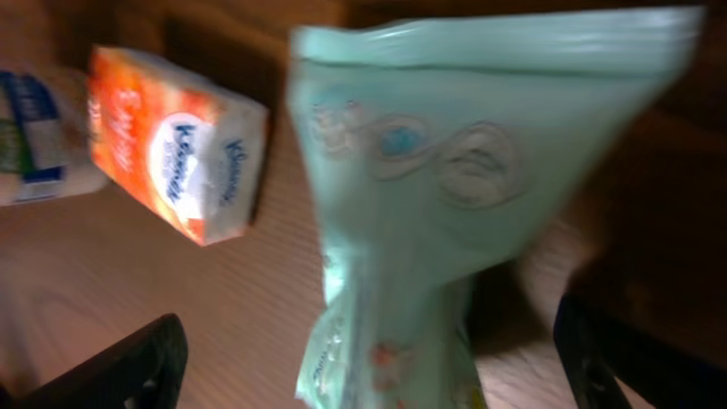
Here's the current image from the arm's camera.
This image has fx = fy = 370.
### Quick one, camera's view: which side of the packet near 177,130 is closer to the gripper, left or right?
right

### For an observer opposite the camera and looking at it, does the pale green toilet tissue pack appear to the left of the packet near 177,130?
yes

